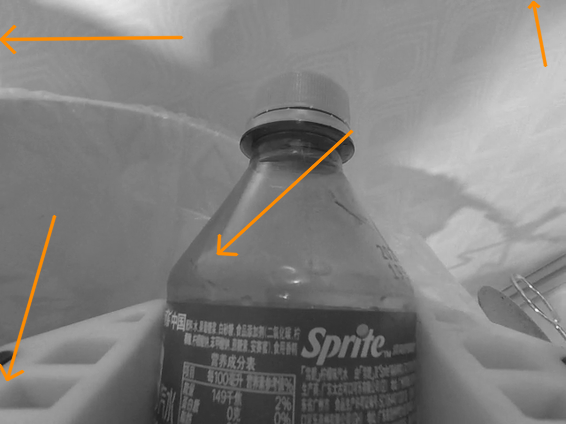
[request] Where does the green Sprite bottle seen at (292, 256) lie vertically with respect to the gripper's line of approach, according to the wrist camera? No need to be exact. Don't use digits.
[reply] up one inch
